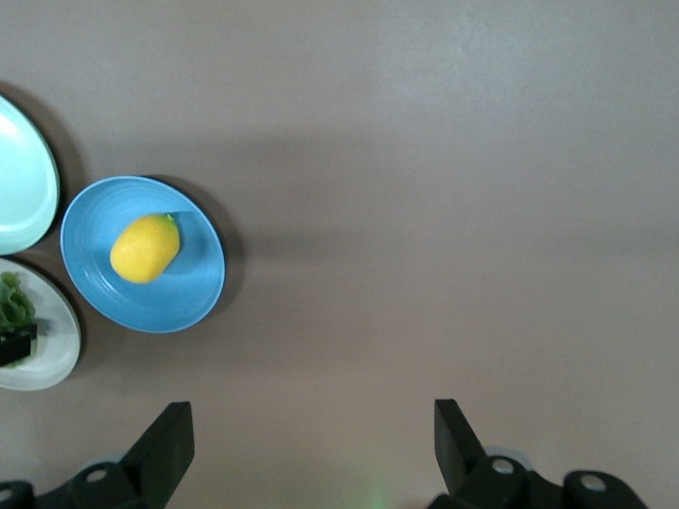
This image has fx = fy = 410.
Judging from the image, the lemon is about 8.5 cm long.
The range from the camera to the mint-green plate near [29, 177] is 47.5 cm.
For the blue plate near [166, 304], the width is 19.7 cm.
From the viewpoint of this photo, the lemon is 44.4 cm away.
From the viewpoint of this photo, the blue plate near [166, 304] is 52.3 cm away.
